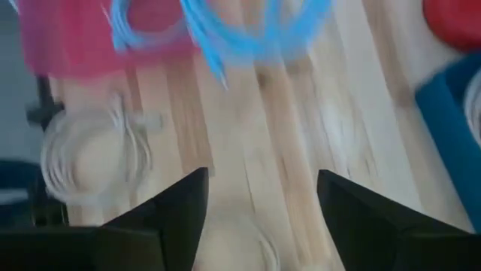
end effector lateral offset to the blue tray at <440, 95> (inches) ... 8.8 to the right
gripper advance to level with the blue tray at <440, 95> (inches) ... 7.4
